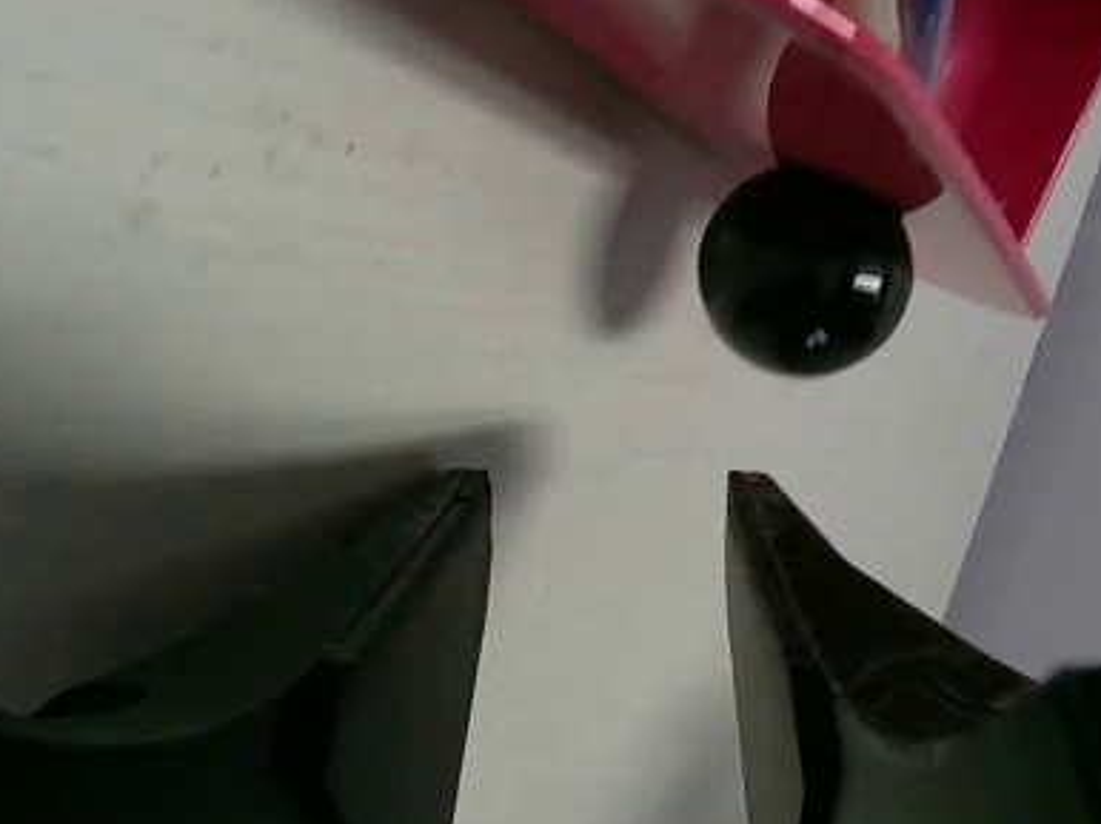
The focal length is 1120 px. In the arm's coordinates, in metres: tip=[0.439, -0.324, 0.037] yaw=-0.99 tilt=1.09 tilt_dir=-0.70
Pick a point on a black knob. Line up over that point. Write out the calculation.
Black knob: at (808, 258)
Going straight down, the gripper lands at: (489, 450)
Gap right in the image ~ 0.029 m
Gap up in the image ~ 0.025 m
Image right, in the arm's axes = (cos(yaw), sin(yaw)) = (cos(-0.99), sin(-0.99)) = (0.549, -0.836)
Image up, in the arm's axes = (-sin(yaw), cos(yaw)) = (0.836, 0.549)
Move = gap right * image right + gap up * image up = 0.029 * (0.549, -0.836) + 0.025 * (0.836, 0.549) = (0.037, -0.011) m
New position = tip + move = (0.439, -0.324) + (0.037, -0.011) = (0.476, -0.335) m
Length of the move = sqrt(0.037**2 + (-0.011)**2) = 0.039 m
Lined up already (within 0.02 m)? 0.039 >= 0.02, so no
